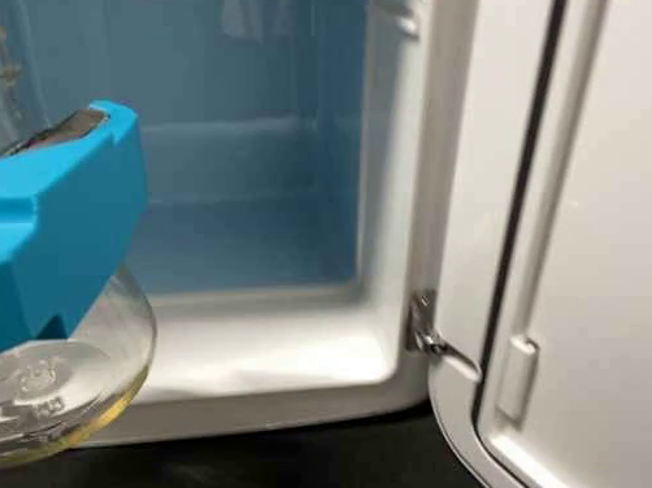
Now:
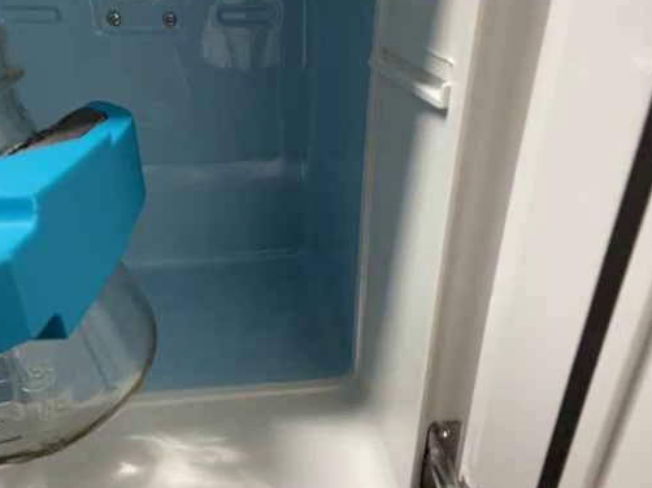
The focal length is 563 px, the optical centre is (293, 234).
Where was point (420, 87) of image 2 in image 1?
[401, 20]
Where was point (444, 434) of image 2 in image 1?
[423, 302]
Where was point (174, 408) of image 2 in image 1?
[208, 304]
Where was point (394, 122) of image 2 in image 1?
[384, 55]
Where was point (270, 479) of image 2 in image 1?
[287, 351]
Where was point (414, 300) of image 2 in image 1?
[399, 196]
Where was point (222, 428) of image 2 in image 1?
[247, 318]
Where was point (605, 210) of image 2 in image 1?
[526, 100]
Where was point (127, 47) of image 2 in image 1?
[161, 5]
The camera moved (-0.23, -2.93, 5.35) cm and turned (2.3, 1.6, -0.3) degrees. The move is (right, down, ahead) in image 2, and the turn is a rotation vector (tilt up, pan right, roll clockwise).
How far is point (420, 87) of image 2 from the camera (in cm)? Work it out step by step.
In image 1: (401, 20)
Lens distortion: small
Corrected for the turn = (401, 20) rotated by (-2.3, -1.6, 0.3) degrees = (384, 47)
Parallax in y = 47 − 87 = -40 px
Pixels from centre = 47 − 234 = -187 px
Depth = (focal length × move down − pixels from centre × move ahead) ÷ parallax = (563 × (-2.93) − (-187) × 5.35) ÷ (-40) = (-1649.59 − (-1000.45)) ÷ (-40) = -649.14 ÷ (-40) = 16.2 cm
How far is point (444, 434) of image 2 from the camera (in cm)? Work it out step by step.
In image 1: (423, 302)
Lens distortion: small
Corrected for the turn = (423, 302) rotated by (-2.3, -1.6, 0.3) degrees = (407, 325)
Parallax in y = 325 − 434 = -109 px
Pixels from centre = 325 − 234 = 91 px
Depth = (focal length × move down − pixels from centre × move ahead) ÷ parallax = (563 × (-2.93) − 91 × 5.35) ÷ (-109) = (-1649.59 − 486.85) ÷ (-109) = -2136.44 ÷ (-109) = 19.6 cm
